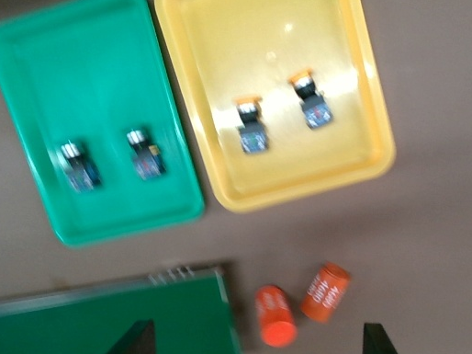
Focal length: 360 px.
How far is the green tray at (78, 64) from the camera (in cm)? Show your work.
Physical size ≈ 33.9 cm
Opposite edges: (61, 5), (126, 234)
Size in pixels = √((126 - 61)² + (234 - 5)²) = 238 px
Distance from the camera = focal length · physical size / size in pixels = 360 · 33.9 / 238 = 51.3 cm
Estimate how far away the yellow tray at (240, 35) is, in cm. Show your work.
Physical size ≈ 26.3 cm
Opposite edges: (185, 100), (372, 56)
Size in pixels = √((372 - 185)² + (100 - 56)²) = 192 px
Distance from the camera = focal length · physical size / size in pixels = 360 · 26.3 / 192 = 49.3 cm
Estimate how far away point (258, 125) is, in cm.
50.2
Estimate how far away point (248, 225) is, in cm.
55.7
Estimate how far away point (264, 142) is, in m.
0.506
